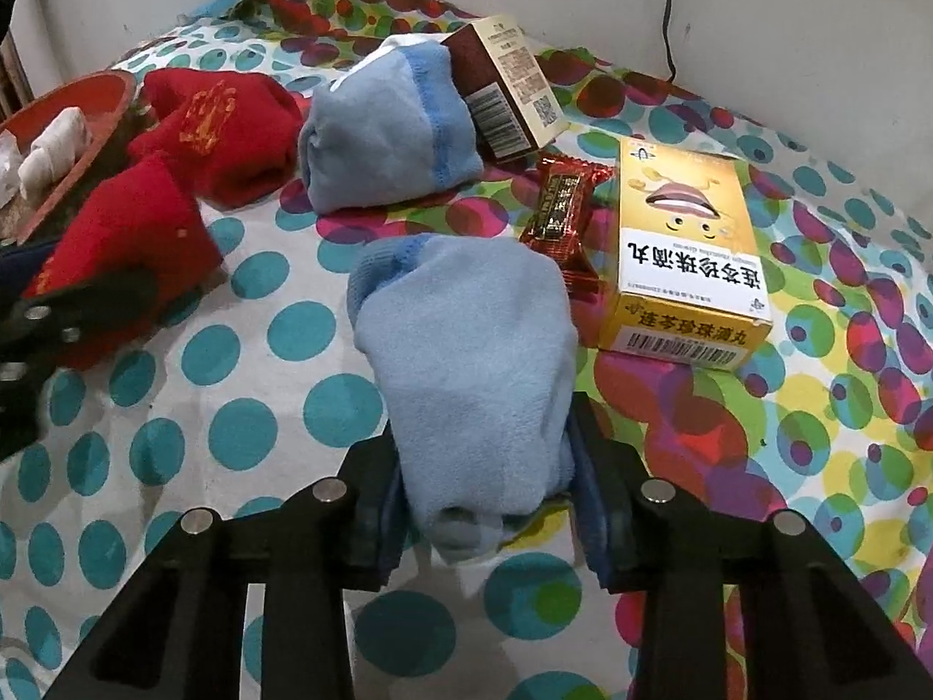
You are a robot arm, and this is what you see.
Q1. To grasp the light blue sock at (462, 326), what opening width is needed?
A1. about 4.5cm

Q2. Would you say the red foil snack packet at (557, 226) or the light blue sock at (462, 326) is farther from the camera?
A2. the red foil snack packet

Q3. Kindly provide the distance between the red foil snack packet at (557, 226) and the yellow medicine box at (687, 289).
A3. about 5.0cm

